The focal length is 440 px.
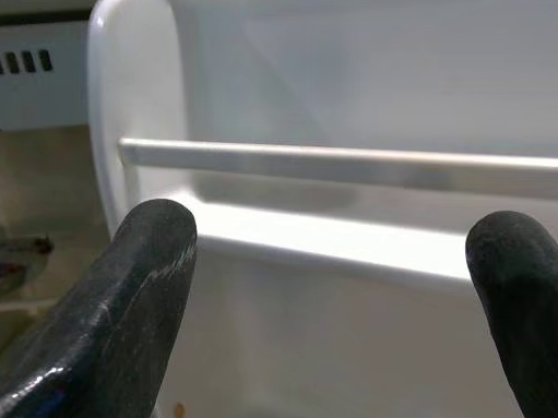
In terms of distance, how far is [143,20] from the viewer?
0.797ft

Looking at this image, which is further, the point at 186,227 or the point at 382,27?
the point at 382,27

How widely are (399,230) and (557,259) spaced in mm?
97

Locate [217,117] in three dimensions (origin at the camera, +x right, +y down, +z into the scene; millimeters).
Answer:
(-36, -54, 264)

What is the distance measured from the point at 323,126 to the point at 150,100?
99 mm

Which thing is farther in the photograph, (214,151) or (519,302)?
(214,151)

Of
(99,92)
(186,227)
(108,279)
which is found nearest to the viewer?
(108,279)

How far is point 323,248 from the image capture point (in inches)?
7.21

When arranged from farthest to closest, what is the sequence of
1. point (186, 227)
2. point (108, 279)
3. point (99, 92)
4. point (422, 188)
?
point (99, 92), point (422, 188), point (186, 227), point (108, 279)

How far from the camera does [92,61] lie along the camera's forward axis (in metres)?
0.229

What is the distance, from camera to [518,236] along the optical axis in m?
0.086

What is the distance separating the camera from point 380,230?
175 millimetres

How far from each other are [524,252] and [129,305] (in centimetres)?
7.0

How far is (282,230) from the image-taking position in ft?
0.640

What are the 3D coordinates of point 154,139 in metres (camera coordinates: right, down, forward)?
(-0.071, -0.040, 0.255)

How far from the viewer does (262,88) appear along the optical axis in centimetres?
24.4

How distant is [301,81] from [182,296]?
0.166 metres

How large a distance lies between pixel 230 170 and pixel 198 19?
3.85 inches

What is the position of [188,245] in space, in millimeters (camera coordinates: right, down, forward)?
(-19, 8, 94)

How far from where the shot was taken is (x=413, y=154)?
0.163m

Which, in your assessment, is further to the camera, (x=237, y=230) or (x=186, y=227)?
(x=237, y=230)

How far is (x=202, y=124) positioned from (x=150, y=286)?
0.209 meters

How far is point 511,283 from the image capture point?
0.079 m
